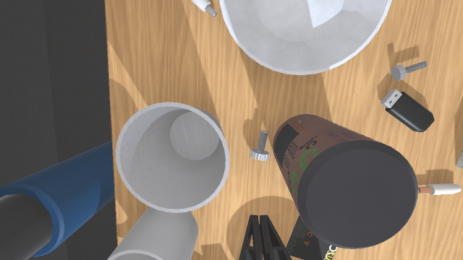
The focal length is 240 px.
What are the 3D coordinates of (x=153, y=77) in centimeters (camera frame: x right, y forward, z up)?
(-8.1, 24.3, 5.4)

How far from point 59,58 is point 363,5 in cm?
133.0

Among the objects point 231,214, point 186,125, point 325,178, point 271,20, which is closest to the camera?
point 325,178

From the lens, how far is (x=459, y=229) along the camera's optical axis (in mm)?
257

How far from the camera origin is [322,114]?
0.24m

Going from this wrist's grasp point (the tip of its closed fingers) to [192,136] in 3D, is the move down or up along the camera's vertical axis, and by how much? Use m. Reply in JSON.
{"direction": "up", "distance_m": 0.040}

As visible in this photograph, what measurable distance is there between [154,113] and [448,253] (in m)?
0.35

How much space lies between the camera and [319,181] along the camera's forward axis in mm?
128

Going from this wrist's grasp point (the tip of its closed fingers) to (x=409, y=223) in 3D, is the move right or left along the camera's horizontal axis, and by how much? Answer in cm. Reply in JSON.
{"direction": "right", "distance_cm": 18.0}

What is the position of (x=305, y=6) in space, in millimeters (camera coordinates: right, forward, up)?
(69, 220, 115)

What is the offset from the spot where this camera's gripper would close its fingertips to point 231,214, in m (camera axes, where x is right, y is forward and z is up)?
(-0.015, 0.145, -0.048)

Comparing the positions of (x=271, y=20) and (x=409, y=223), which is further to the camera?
(x=409, y=223)

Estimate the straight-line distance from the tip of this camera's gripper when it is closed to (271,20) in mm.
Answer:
183

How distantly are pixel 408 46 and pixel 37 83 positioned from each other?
1.46m

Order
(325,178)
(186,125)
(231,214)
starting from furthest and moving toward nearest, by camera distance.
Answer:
1. (231,214)
2. (186,125)
3. (325,178)

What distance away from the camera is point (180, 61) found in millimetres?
239

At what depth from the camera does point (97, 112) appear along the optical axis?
45.86 inches

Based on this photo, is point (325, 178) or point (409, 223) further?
point (409, 223)

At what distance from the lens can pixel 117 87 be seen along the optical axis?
247mm

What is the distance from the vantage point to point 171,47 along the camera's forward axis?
0.24m

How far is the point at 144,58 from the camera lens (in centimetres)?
24.0

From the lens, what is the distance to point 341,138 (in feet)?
0.44

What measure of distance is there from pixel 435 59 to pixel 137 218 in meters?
0.35

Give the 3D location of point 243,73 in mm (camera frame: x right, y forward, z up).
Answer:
(12, 238, 57)

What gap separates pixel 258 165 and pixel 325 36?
0.14 meters

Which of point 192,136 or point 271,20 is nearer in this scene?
point 271,20

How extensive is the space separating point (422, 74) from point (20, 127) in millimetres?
1588
